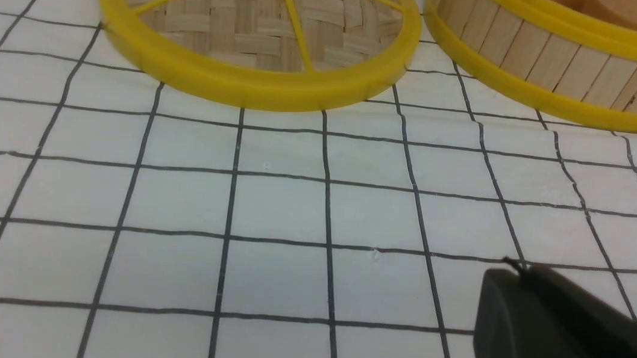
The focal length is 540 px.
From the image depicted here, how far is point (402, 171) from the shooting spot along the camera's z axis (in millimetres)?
304

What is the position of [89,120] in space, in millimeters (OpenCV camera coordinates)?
(-121, -31, 285)

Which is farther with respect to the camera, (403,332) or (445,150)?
(445,150)

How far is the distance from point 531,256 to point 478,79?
150 millimetres

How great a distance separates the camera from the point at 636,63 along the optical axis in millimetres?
334

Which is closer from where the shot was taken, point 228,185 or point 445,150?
point 228,185

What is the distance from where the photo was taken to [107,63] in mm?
320

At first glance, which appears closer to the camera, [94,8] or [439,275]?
[439,275]

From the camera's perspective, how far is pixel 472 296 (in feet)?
0.833

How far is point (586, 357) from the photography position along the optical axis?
0.087 metres

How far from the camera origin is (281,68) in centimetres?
31.7

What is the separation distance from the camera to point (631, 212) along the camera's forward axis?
12.42 inches

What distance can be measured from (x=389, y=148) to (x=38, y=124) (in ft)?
0.617

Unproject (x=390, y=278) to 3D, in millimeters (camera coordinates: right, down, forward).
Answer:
(33, 46, 252)

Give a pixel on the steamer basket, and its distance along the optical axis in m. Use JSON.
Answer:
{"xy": [549, 62], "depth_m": 0.349}

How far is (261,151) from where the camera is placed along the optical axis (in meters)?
0.293

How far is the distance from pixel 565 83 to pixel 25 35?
337 mm
